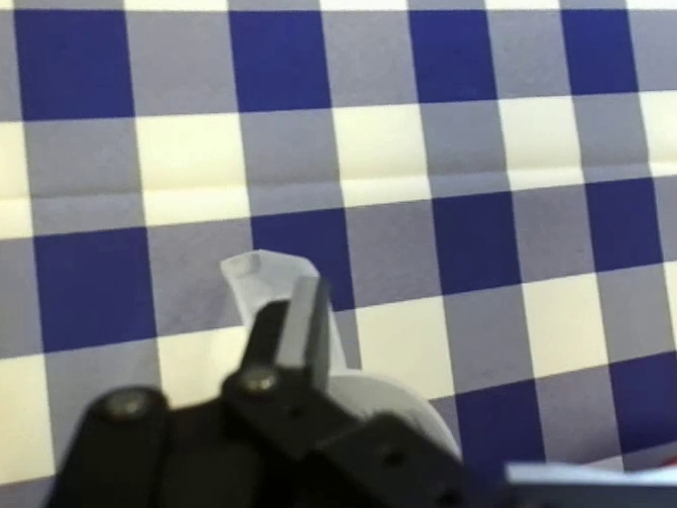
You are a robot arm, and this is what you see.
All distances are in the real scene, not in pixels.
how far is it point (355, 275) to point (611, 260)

Approximately 5.1 in.

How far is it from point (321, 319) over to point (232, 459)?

That's roughly 1.4 in.

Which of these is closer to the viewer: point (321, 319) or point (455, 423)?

Point (321, 319) is nearer the lens.

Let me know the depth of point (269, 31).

The camera is 12.4 in from point (269, 31).

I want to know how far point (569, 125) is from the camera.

Around 13.8 in.

